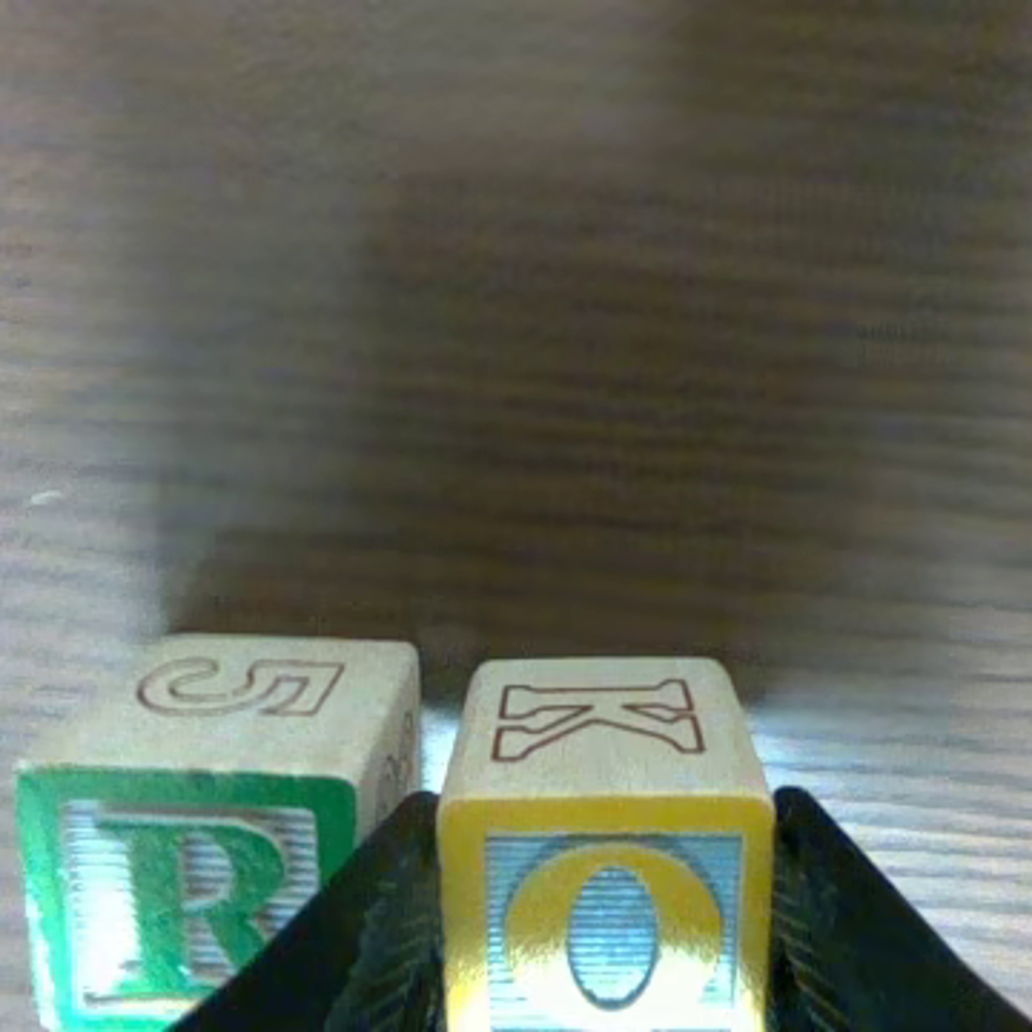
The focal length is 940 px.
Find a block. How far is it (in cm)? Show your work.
Location: (202, 792)
Edges: (21, 832), (365, 832)
Size in the image = 365 - 21 = 344 px
Physical size ≈ 3.0 cm
Depth = focal length × physical size / size in the image = 940 × 3.0 / 344 = 8.2 cm
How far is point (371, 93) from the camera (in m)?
0.093
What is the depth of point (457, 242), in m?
0.097
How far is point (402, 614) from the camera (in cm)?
10.7
